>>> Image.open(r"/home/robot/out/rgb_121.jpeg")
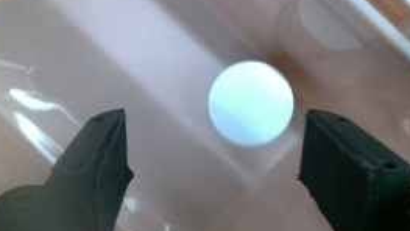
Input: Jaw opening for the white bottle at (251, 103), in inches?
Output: 1.6
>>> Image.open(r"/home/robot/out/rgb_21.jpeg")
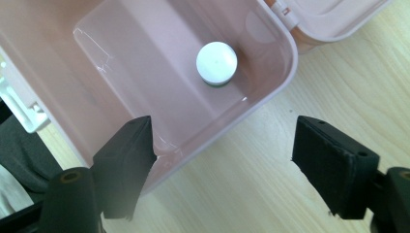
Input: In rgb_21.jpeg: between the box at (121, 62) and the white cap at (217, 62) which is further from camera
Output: box
